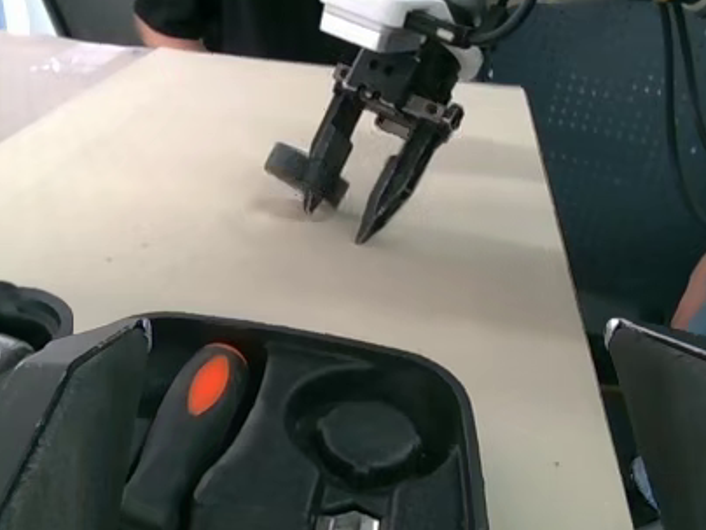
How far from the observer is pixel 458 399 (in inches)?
9.22

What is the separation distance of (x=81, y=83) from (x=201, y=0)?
42.9cm

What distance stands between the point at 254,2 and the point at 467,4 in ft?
2.03

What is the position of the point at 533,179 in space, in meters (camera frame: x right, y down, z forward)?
(0.127, -0.060, 0.500)

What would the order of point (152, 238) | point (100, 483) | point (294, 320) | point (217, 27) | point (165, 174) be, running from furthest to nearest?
point (217, 27)
point (165, 174)
point (152, 238)
point (294, 320)
point (100, 483)

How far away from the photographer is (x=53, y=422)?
0.07 m

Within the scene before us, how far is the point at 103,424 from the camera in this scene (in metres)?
0.08

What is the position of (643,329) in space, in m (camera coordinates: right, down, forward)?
(0.040, 0.009, 0.097)

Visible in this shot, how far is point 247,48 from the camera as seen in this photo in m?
0.96

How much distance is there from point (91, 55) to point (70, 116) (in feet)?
0.71

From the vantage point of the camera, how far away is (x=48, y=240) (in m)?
0.37

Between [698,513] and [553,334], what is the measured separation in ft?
0.83

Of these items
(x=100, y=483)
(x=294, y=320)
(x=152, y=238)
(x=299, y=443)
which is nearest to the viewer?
(x=100, y=483)

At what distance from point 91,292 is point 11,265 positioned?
53 mm

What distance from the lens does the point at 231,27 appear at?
0.96 metres

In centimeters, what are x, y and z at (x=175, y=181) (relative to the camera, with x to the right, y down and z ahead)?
(-11.5, -5.4, 45.0)

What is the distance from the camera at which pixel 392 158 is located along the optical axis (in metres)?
0.39

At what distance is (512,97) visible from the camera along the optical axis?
0.69m

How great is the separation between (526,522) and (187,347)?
13.6 cm

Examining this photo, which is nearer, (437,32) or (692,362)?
(692,362)

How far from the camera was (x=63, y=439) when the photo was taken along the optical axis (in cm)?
6.8

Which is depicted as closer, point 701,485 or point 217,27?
point 701,485

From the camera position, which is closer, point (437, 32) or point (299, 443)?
point (299, 443)
